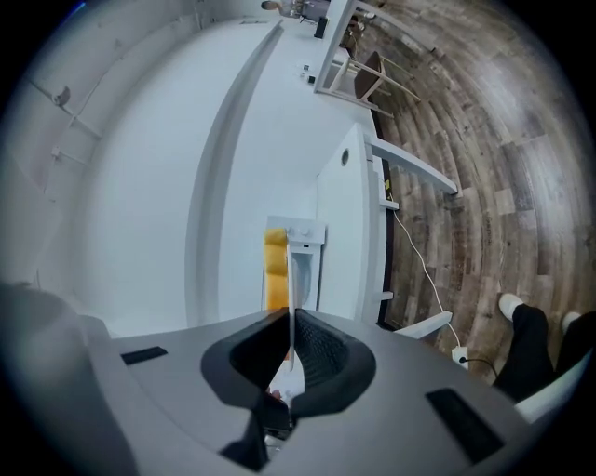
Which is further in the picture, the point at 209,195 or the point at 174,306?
the point at 209,195

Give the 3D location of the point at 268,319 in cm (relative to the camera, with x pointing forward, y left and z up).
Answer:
(8.5, 1.9, -5.5)

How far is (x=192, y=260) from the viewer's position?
29.38 inches

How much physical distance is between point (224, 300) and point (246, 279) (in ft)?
0.712

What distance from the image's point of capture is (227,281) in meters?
0.844

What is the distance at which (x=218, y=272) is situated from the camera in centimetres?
83.6

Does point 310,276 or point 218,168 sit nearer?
point 310,276

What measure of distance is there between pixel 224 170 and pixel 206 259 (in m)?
0.621

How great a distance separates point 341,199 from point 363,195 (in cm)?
12.3

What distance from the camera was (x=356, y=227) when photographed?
382mm

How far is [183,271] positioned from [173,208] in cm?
36.7

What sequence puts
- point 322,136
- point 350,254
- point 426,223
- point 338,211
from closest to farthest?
1. point 350,254
2. point 338,211
3. point 426,223
4. point 322,136

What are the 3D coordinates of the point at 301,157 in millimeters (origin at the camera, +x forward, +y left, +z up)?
(952, -26, 592)

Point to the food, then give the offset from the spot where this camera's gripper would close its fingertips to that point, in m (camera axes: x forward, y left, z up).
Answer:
(275, 271), offset (0.013, 0.013, 0.024)

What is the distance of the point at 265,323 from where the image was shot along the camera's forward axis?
78 millimetres

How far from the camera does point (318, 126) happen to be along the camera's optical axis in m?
0.991

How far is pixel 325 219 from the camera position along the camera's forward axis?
2.035ft

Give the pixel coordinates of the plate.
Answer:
(291, 308)

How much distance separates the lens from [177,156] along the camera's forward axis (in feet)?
2.175
